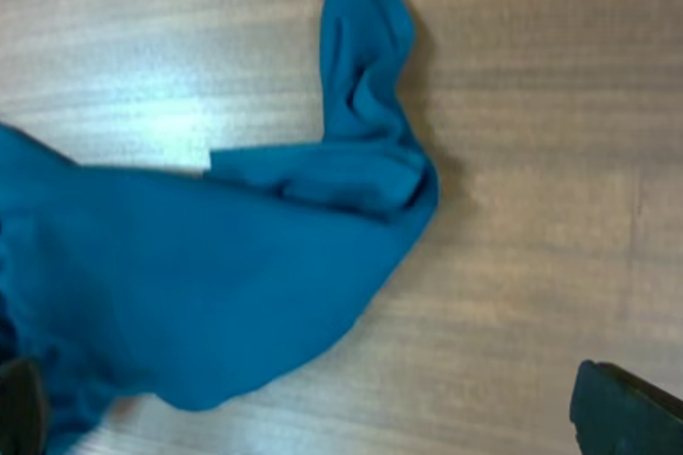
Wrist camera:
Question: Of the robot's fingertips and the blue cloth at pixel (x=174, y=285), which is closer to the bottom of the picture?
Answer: the robot's fingertips

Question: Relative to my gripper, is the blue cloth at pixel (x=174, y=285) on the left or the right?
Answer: left

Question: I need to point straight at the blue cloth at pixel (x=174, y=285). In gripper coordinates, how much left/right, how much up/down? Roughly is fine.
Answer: 11 cm left and 17 cm down

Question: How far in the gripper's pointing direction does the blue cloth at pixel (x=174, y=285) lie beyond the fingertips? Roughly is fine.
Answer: 27 cm

